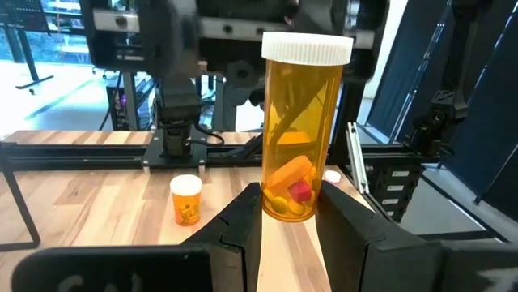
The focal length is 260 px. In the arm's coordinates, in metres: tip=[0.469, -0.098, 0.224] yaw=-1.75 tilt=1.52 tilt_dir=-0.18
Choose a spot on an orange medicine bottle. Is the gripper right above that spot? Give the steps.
Orange medicine bottle: at (306, 57)
Going straight down, the gripper lands: below the picture
Offset right in the picture ~ -0.003 m
Offset up in the picture ~ -0.018 m (as if seen from straight overhead; perspective puts the point's pixel above the landing spot)
Picture right, in the arm's axes = (cos(yaw), sin(yaw)) = (cos(-1.75), sin(-1.75)) = (-0.178, -0.984)
Picture up, in the arm's axes = (-sin(yaw), cos(yaw)) = (0.984, -0.178)
Move = offset right * picture right + offset up * picture up = -0.003 * (-0.178, -0.984) + (-0.018) * (0.984, -0.178) = (-0.017, 0.006) m
New position = tip + move = (0.469, -0.098) + (-0.017, 0.006) = (0.452, -0.092) m
Distance to move = sqrt((-0.017)**2 + 0.006**2) = 0.018 m
Lined up (within 0.02 m)? 0.018 < 0.02, so yes
